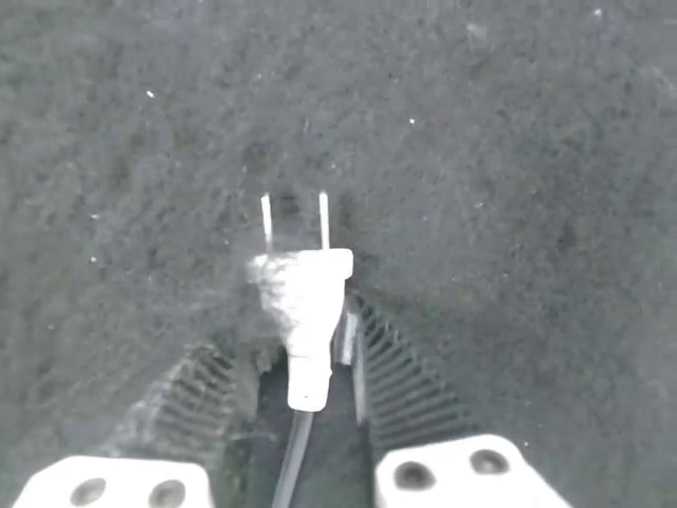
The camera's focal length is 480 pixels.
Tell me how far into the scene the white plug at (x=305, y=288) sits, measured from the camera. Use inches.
4.4 inches
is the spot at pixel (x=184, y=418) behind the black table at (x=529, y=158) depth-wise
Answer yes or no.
no
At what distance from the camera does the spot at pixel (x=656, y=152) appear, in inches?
5.2 inches
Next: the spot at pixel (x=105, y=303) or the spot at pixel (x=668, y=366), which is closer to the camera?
the spot at pixel (x=105, y=303)
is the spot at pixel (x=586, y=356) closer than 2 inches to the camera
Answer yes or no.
no
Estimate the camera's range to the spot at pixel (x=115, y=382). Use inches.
4.6 inches
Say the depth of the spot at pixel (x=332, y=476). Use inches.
5.0 inches
